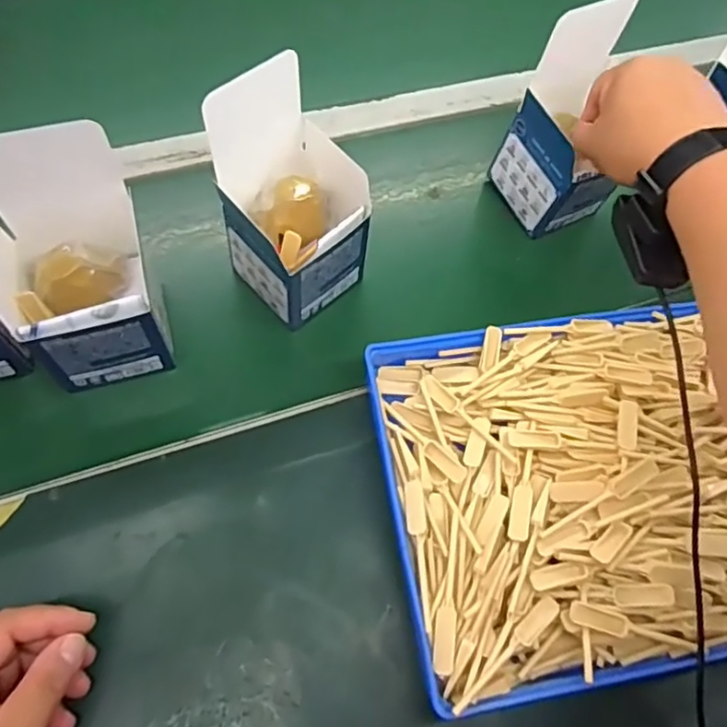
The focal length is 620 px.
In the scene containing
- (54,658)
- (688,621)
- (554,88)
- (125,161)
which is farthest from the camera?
(125,161)

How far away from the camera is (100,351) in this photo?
43.3cm

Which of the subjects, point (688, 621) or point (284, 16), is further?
point (284, 16)

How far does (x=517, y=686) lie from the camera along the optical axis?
38.9 centimetres

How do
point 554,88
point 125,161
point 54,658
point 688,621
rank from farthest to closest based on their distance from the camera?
point 125,161, point 554,88, point 688,621, point 54,658

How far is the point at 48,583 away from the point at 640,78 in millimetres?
504

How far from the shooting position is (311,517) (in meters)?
0.453

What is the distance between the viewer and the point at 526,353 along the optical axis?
1.539 feet

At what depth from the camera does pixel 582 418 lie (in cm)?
45.2

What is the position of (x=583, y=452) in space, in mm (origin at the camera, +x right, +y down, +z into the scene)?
(151, 58, 438)

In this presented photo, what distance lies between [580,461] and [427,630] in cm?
15.0

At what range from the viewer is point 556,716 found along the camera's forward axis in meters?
0.411

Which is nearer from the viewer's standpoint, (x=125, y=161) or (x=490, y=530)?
(x=490, y=530)

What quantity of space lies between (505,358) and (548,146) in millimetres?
179

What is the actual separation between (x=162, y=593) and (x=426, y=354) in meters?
0.242

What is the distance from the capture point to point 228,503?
0.451 metres

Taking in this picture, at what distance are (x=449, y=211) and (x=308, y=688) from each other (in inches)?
15.96

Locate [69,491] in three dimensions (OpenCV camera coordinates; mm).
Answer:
(-204, 86, 446)

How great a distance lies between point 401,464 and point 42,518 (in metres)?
0.245

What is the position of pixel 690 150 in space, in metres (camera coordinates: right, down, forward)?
(0.192, -0.126, 0.352)

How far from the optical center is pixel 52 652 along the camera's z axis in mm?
363

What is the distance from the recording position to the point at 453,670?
38.7 centimetres
